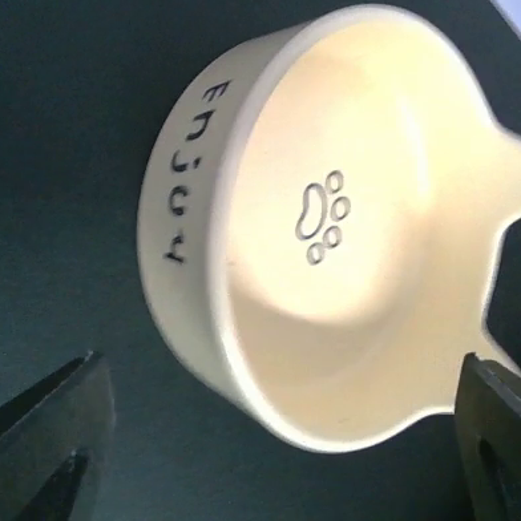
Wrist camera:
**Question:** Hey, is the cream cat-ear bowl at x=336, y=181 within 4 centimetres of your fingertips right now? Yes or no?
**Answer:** No

